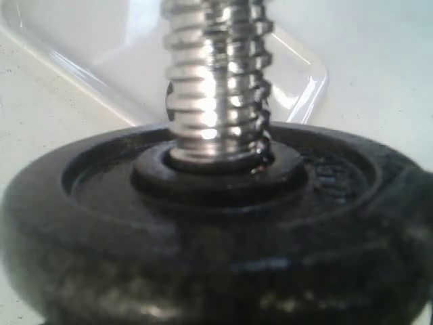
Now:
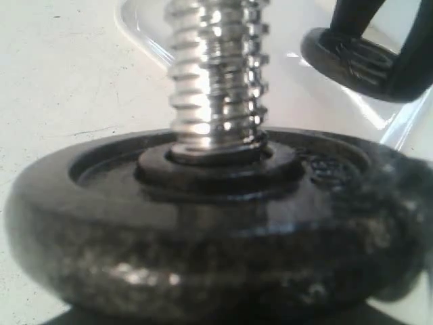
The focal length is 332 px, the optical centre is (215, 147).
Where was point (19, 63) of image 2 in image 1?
out of view
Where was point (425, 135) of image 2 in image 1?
[328, 111]
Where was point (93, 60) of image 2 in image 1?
out of view
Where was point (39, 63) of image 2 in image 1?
out of view
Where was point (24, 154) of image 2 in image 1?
out of view
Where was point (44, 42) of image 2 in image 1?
out of view
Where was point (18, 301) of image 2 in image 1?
out of view
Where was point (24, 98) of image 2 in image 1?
out of view
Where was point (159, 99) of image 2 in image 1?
[52, 101]
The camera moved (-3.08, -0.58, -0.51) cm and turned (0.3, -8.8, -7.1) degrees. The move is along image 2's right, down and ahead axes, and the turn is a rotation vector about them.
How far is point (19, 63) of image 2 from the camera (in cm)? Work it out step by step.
In image 1: out of view, so can't triangulate
Estimated depth ≈ 25.9 cm
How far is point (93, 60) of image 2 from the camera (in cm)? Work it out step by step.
In image 1: out of view, so can't triangulate
Estimated depth ≈ 27.1 cm
